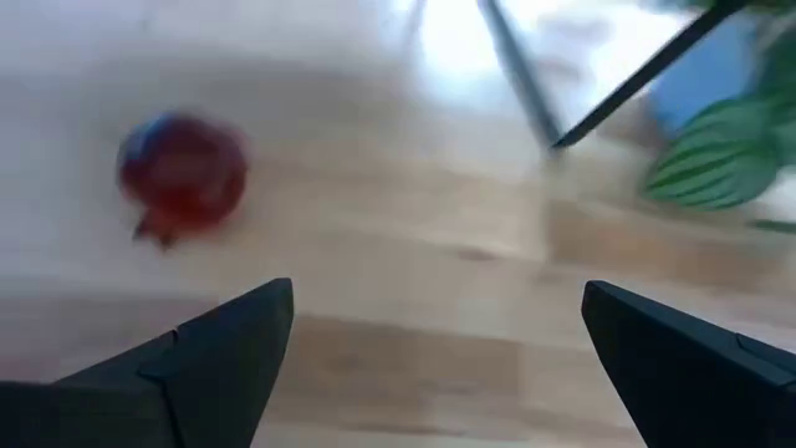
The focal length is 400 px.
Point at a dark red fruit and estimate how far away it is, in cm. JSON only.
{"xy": [183, 174], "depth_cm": 14.9}
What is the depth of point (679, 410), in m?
0.073
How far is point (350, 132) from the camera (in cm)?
21.6
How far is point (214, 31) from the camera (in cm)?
21.7
